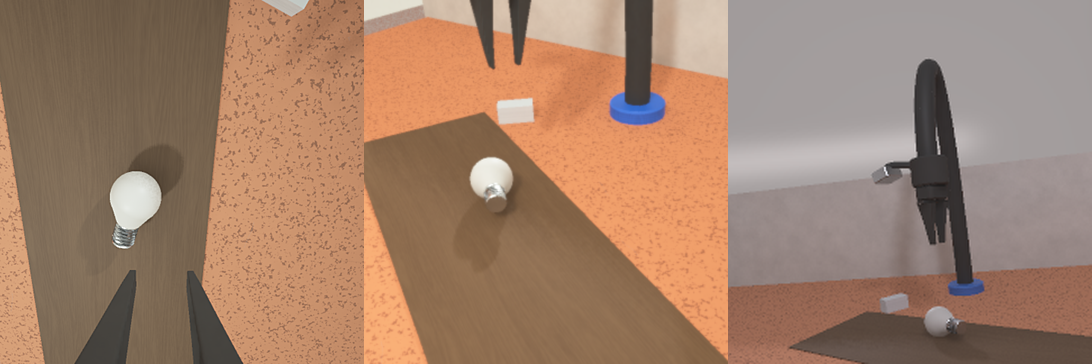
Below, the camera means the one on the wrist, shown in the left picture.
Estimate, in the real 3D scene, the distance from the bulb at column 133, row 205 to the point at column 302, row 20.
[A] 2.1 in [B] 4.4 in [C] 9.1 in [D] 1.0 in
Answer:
C
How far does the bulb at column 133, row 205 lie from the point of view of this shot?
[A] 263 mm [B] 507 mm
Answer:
A
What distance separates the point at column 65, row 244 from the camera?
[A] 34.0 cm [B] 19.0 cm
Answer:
A
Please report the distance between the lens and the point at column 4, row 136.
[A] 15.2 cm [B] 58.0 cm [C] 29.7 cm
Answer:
C
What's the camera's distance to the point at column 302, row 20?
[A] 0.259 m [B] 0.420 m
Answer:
A
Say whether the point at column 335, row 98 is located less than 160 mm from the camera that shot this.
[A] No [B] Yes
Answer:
A
